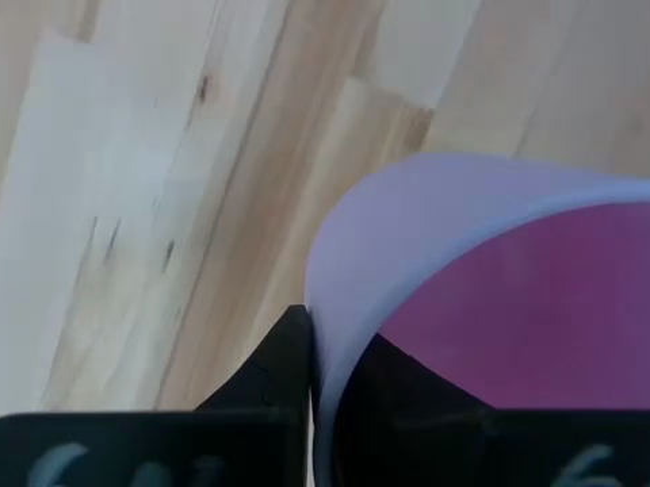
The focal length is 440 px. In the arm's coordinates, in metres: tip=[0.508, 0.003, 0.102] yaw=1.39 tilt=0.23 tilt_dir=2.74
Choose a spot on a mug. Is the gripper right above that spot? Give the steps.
Mug: at (512, 325)
Where the gripper would land: (283, 261)
Gap right in the picture: about 0.066 m
Gap up in the picture: about -0.008 m
Picture right, in the arm's axes = (cos(yaw), sin(yaw)) = (cos(1.39), sin(1.39)) = (0.180, 0.984)
Picture up, in the arm's axes = (-sin(yaw), cos(yaw)) = (-0.984, 0.180)
Move = gap right * picture right + gap up * picture up = 0.066 * (0.180, 0.984) + (-0.008) * (-0.984, 0.180) = (0.020, 0.064) m
Goal = tip + move = (0.508, 0.003) + (0.020, 0.064) = (0.528, 0.067) m
Distance to move = sqrt(0.020^2 + 0.064^2) = 0.067 m
Lined up (within 0.02 m)? 0.067 >= 0.02, so no
